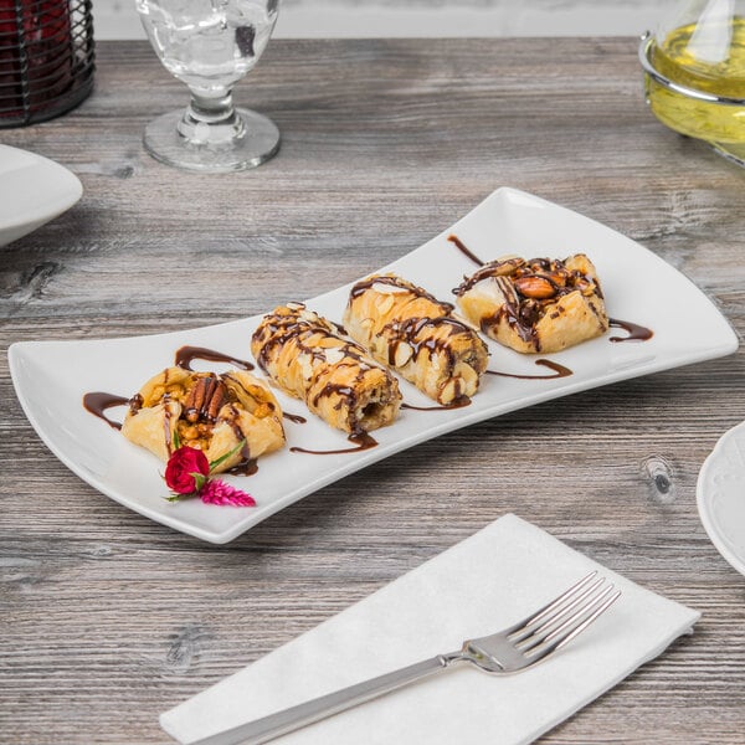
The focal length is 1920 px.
Input: How far does the pecan half located at (205,400) lie from the point of view of this shot?
Output: Approx. 790 mm
Input: Depth of pixel (550,176) from the viewer?
Output: Approx. 1085 mm
Input: How long would a straight line from the red flower garnish located at (199,479) to the pecan half located at (205,400) be?
Output: Approx. 47 mm
Input: Depth reading at pixel (210,601)?
Output: Approx. 734 mm
